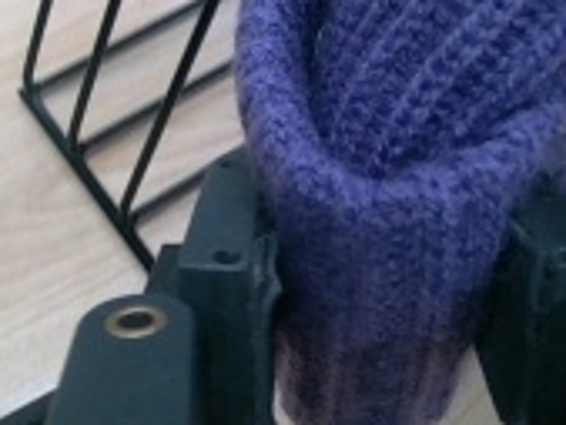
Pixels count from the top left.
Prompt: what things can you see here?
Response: purple knit item, black wire rack, dark gripper jaws, pale wood-look surface

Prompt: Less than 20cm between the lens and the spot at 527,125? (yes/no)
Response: yes

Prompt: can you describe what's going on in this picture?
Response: a purple ribbed knit item is between the dark jaws of a gripper. behind it on the left is a black wire rack or basket, resting on a pale wood-look surface. the picture is a bit blurry.

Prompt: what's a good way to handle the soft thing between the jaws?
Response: hold it firmly but gently so the fabric doesn't snag or stretch.

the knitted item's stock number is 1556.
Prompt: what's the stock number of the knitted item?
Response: 1556

